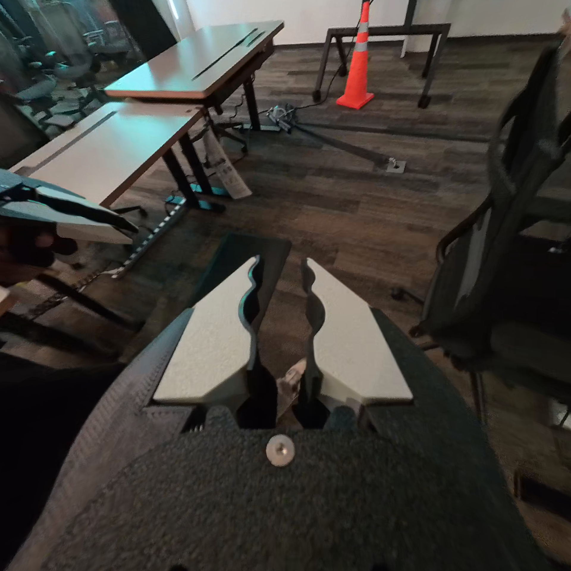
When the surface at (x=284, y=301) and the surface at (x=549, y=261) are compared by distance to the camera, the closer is the surface at (x=549, y=261).
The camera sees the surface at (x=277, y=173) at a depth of 2.09m.
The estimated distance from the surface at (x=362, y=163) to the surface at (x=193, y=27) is 4.32m.
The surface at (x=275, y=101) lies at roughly 2.85m from the camera.
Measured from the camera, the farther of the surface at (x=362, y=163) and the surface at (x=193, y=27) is the surface at (x=193, y=27).
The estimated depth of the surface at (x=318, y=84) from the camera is 2.55m.
